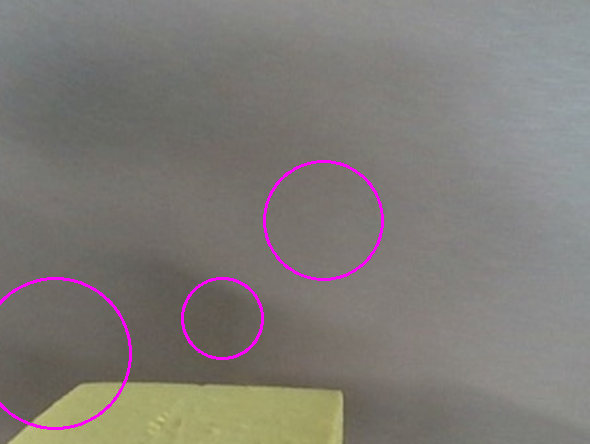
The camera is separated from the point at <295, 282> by 22.6cm.
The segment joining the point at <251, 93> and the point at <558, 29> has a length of 8.4cm.
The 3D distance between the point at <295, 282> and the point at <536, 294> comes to 6.9cm.
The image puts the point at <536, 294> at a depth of 21.7cm.
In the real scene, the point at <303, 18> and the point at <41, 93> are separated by 8.4cm, point to point.
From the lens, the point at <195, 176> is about 22.6cm away.
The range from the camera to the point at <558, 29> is 20.6cm.
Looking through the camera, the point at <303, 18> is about 21.5cm away.
